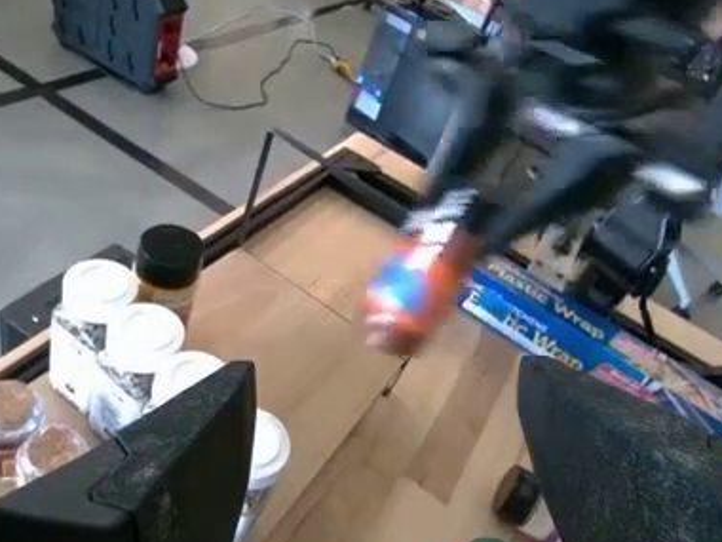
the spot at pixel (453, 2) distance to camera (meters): 2.14
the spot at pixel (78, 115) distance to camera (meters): 2.26
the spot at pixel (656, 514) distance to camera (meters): 0.07
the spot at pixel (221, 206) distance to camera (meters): 2.13
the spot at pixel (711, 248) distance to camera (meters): 3.13
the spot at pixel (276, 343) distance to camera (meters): 0.52
